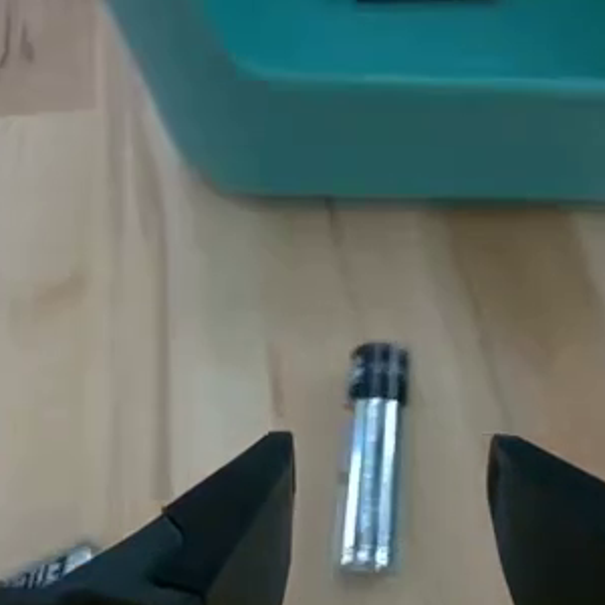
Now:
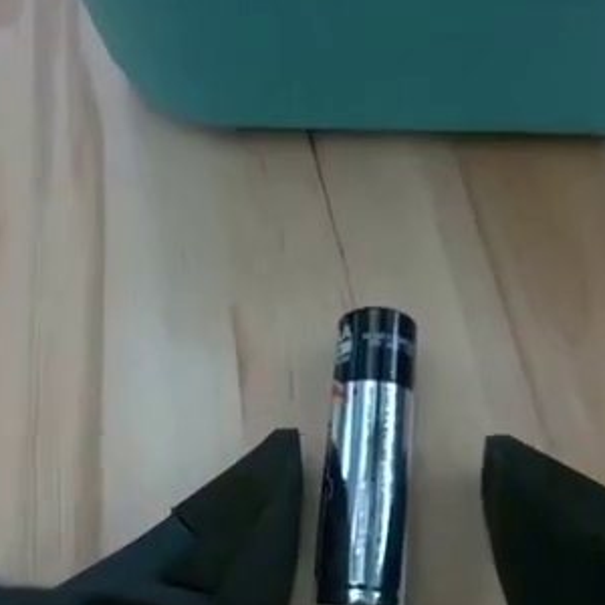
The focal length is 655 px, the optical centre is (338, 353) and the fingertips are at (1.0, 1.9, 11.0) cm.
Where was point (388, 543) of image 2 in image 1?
[386, 519]
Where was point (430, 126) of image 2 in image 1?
[425, 195]
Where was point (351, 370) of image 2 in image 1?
[360, 390]
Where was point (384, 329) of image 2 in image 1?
[385, 359]
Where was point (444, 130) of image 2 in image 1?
[437, 197]
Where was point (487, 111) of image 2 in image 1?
[471, 186]
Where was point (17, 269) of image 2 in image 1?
[100, 309]
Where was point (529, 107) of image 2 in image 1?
[505, 183]
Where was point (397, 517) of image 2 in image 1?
[394, 500]
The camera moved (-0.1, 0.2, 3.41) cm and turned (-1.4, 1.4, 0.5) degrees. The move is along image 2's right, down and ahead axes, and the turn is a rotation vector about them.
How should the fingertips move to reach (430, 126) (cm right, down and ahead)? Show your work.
Same point in image 1: (425, 195)
Lens distortion: small
Without the rotation = (425, 195) rotated by (1.4, -1.4, -0.5) degrees = (408, 178)
Parallax in y = 178 - 126 = 52 px
Pixels from centre = 178 - 353 = -175 px
Depth = (focal length * move down - pixels from centre * move ahead) / parallax = (655 * 0.2 - (-175) * 3.41) / 52 = (131 - (-596.75)) / 52 = 727.75 / 52 = 14.0 cm
Right of the camera = (x - centre x) * depth / focal length = (430 - 338) * 14.0 / 655 = 2.0 cm
Down from the camera = (y - centre y) * depth / focal length = (126 - 353) * 14.0 / 655 = -4.9 cm
Offset = (right, down, depth) - fingertips = (2.0, -4.9, 14.0) - (1.0, 1.9, 11.0) = (1.0, -6.8, 3.0) cm
Is that point where the fingertips would close? no
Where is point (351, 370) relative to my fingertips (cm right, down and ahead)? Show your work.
Same point in image 1: (360, 390)
Lens distortion: small
Without the rotation = (360, 390) rotated by (1.4, -1.4, -0.5) degrees = (344, 374)
Parallax in x = 344 - 351 = -7 px, too small to triangulate
Depth by eye: about 11.1 cm
Right of the camera = (x - centre x) * depth / focal length = (351 - 338) * 11.1 / 655 = 0.2 cm
Down from the camera = (y - centre y) * depth / focal length = (370 - 353) * 11.1 / 655 = 0.3 cm
Offset = (right, down, depth) - fingertips = (0.2, 0.3, 11.1) - (1.0, 1.9, 11.0) = (-0.8, -1.6, 0.1) cm
Is that point where the fingertips would close? maybe
